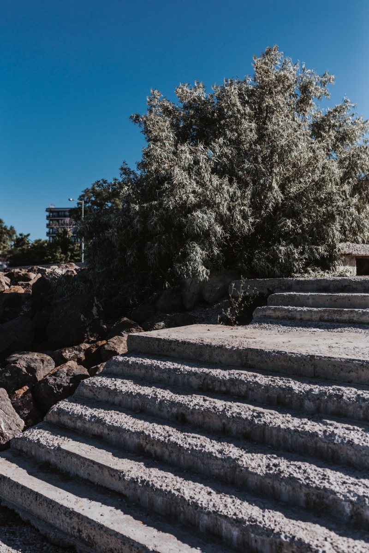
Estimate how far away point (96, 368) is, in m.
4.055
